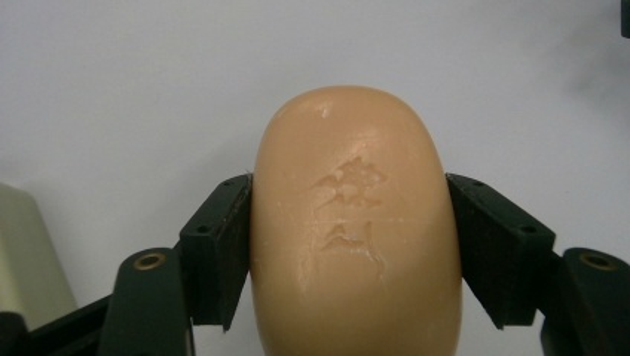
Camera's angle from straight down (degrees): 25
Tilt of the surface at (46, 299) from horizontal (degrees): 86
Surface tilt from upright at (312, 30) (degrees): 90
